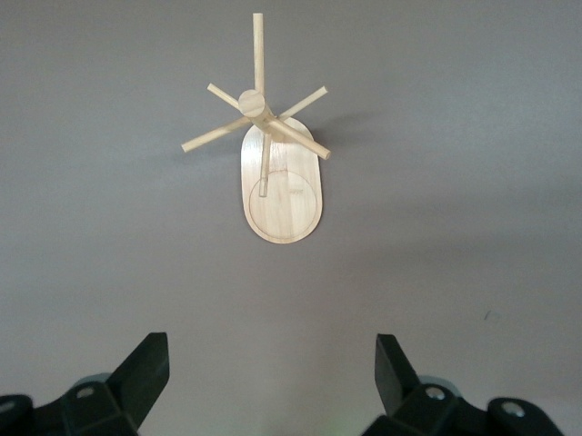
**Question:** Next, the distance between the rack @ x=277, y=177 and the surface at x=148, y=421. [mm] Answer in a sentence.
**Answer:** From the rack @ x=277, y=177 to the surface at x=148, y=421 it is 548 millimeters.

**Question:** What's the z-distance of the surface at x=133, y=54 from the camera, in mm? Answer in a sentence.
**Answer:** The camera is separated from the surface at x=133, y=54 by 597 millimeters.

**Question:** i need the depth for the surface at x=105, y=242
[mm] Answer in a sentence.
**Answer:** From the lens, the surface at x=105, y=242 is about 646 millimeters away.

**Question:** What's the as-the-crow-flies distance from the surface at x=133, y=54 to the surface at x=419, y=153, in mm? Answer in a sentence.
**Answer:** The distance from the surface at x=133, y=54 to the surface at x=419, y=153 is 518 millimeters.

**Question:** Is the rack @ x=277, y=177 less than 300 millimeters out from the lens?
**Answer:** No.

